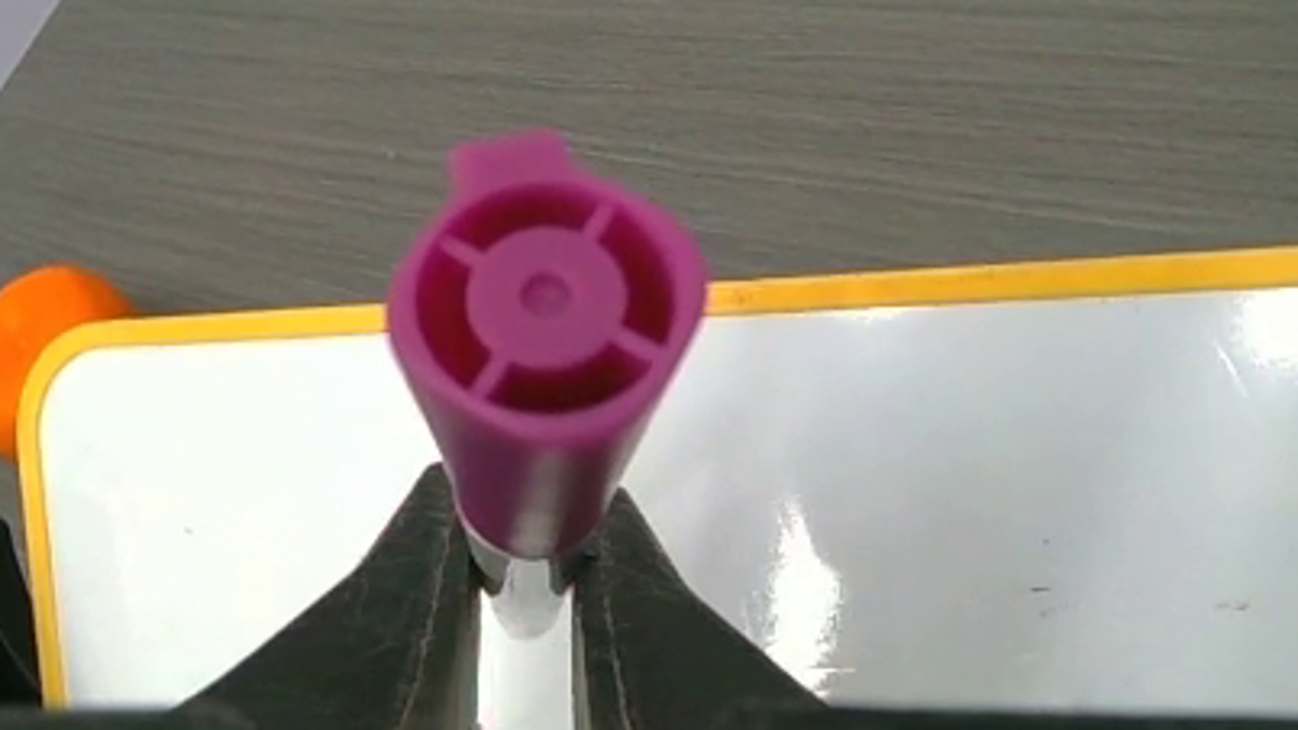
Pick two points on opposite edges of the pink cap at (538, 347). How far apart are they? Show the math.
True size ~ 1.6 cm
Edge pixels: (394, 275), (654, 405)
Size in pixels = sqrt((654 - 394)**2 + (405 - 275)**2) = 291 px
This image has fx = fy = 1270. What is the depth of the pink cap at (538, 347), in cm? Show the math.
Depth = focal length * true size / size in pixels = 1270 * 1.6 / 291 = 7.0 cm
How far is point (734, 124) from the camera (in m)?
0.45
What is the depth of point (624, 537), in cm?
11.8
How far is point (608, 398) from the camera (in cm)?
7.2
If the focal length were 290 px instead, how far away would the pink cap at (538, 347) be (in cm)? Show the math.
Depth = focal length * true size / size in pixels = 290 * 1.6 / 291 = 1.6 cm
